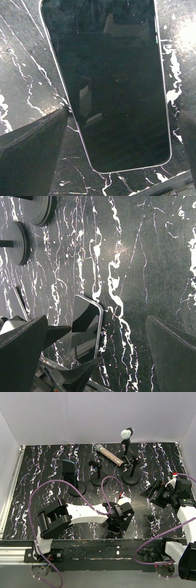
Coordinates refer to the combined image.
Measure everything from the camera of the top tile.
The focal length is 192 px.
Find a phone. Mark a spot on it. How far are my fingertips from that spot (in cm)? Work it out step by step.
Where the fingertips would meet: pixel (122, 114), depth: about 14.9 cm
Phone: pixel (112, 79), depth: about 14.1 cm
Forward = object depth - fingertip depth = 14.1 - 14.9 = -0.8 cm
Right of the fingertips: about -0.7 cm
Down from the fingertips: about -2.7 cm
Total distance = sqrt(forward^2 + right^2 + down^2) = sqrt((-0.8)^2 + (-0.7)^2 + (-2.7)^2) = 2.9 cm
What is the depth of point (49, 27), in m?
0.12
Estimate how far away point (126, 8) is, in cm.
12.1
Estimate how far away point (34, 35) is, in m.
0.13
